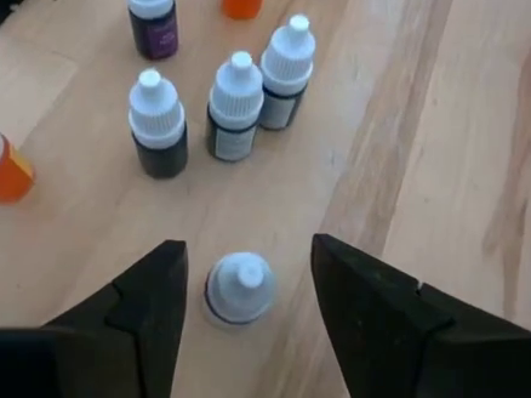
Q: What's the left-right and up-down distance between where the gripper is pointing and the white-capped bottle? Measure in mm.
A: Go 4 millimetres to the left and 2 millimetres down.
